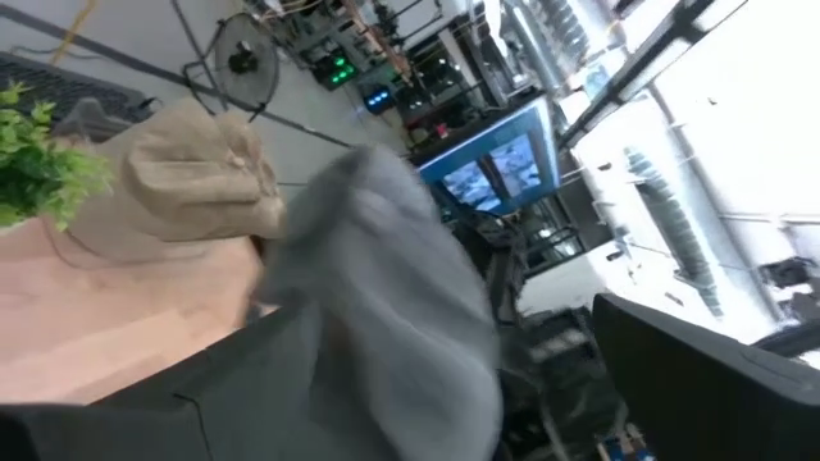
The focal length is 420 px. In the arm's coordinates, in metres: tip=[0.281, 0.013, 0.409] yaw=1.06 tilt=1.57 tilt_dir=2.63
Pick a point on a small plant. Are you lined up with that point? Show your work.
Small plant: pixel (53, 174)
Where the gripper would land if it went straight down: below the picture
Error right in the picture ≈ -0.131 m
Error up in the picture ≈ 0.229 m
Picture right, in the arm's axes = (cos(yaw), sin(yaw)) = (cos(1.06), sin(1.06)) = (0.489, 0.872)
Picture up, in the arm's axes = (-sin(yaw), cos(yaw)) = (-0.872, 0.489)
Move = error right * picture right + error up * picture up = -0.131 * (0.489, 0.872) + 0.229 * (-0.872, 0.489) = (-0.264, -0.002) m
Target = tip + move = (0.281, 0.013) + (-0.264, -0.002) = (0.017, 0.011) m
Length of the move = sqrt((-0.264)^2 + (-0.002)^2) = 0.264 m
Lined up (within 0.02 m)? 0.264 >= 0.02, so no
